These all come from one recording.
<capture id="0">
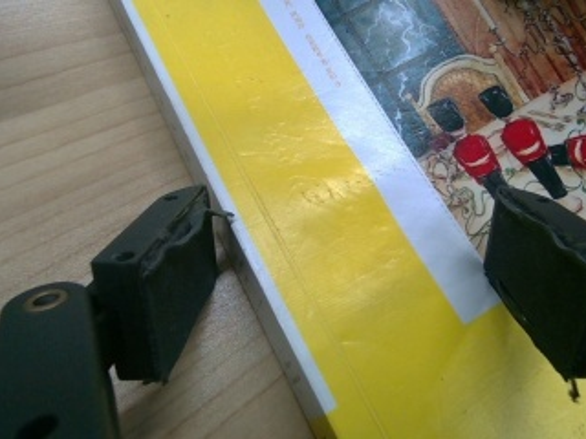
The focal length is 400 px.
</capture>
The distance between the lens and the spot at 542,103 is 5.1in.
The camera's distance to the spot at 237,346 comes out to 3.8in.
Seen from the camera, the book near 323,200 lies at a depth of 4.1in.
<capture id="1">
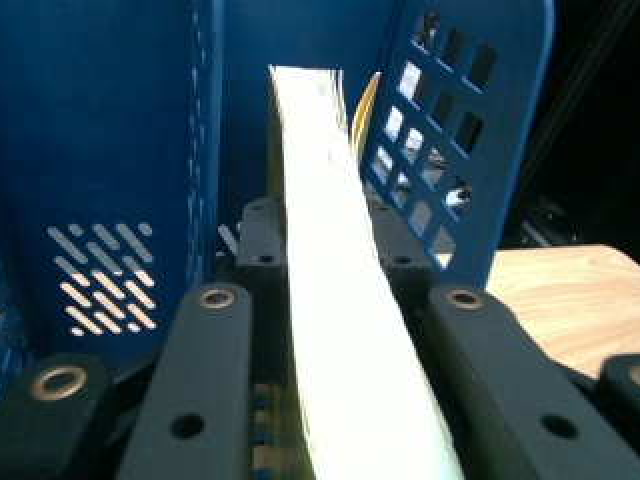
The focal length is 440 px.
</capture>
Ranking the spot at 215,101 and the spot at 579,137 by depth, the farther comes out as the spot at 579,137.
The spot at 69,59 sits 6.1in from the camera.
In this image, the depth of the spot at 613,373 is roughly 2.5in.
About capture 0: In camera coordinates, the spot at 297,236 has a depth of 3.8in.
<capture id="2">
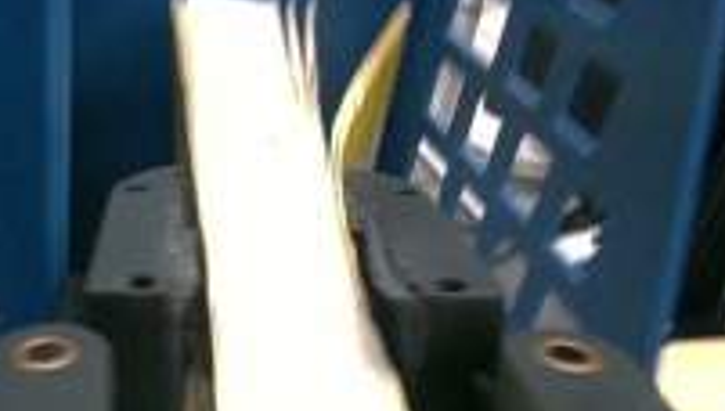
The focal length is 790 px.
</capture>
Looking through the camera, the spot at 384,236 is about 3.9in away.
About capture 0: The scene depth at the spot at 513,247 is 3.1in.
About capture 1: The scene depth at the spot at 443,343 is 2.8in.
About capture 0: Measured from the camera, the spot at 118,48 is 5.4in away.
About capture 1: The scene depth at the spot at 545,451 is 1.9in.
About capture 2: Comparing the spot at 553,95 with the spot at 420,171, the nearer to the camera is the spot at 553,95.
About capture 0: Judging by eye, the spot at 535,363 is 3.3in from the camera.
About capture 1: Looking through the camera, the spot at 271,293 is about 3.3in away.
